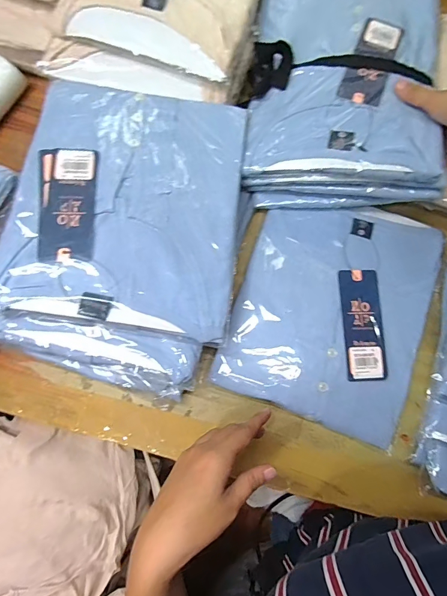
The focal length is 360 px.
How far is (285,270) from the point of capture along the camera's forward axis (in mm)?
401

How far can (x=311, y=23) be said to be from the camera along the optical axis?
414 millimetres

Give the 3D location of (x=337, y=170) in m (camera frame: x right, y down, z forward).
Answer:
(0.117, -0.129, 0.360)

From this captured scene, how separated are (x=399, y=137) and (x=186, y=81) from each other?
9.36 inches

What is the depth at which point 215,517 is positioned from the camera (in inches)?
10.20

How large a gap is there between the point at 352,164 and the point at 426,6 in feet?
0.780

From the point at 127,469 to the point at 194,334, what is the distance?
0.381 meters

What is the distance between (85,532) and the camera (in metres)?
0.563

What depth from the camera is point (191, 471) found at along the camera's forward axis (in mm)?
274

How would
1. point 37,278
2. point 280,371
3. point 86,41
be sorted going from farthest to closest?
1. point 86,41
2. point 280,371
3. point 37,278

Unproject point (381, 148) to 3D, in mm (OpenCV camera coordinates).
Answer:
(161, -151, 356)

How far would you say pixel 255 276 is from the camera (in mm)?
407

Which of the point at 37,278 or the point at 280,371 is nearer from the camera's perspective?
the point at 37,278

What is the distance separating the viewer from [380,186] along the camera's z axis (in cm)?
37.2

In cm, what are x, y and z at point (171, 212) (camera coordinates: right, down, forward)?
(-5.1, -8.5, 36.3)

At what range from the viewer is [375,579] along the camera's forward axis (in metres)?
0.212

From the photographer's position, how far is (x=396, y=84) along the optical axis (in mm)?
372

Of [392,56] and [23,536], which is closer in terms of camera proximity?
[392,56]

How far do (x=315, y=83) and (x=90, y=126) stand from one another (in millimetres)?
245

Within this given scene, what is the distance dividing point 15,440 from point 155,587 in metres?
0.416

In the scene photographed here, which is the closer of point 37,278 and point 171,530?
point 171,530

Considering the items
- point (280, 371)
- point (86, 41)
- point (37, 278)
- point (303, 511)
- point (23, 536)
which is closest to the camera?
point (37, 278)

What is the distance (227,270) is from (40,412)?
0.829ft
